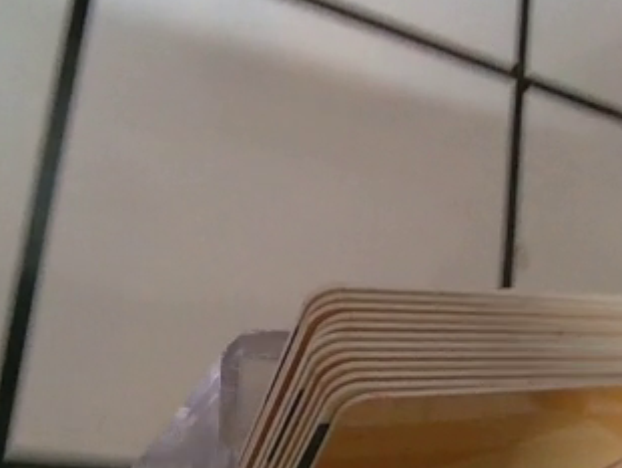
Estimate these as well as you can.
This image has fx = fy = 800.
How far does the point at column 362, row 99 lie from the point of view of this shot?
approx. 173 millimetres

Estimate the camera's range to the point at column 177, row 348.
approx. 146 millimetres

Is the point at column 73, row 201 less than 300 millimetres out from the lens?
yes

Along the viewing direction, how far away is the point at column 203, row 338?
approx. 149 millimetres

